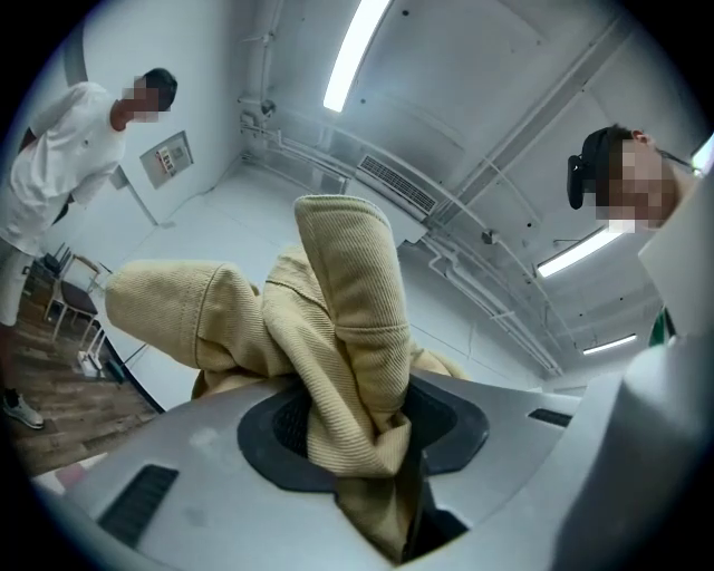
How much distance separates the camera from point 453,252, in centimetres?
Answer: Looks like 189 cm.
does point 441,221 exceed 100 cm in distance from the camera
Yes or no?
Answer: Yes.
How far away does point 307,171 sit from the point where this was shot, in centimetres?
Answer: 204 cm, roughly.
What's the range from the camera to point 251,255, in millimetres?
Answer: 1607 mm from the camera.
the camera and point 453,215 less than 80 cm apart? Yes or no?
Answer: No.
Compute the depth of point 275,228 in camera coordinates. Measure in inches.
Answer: Around 72 in.
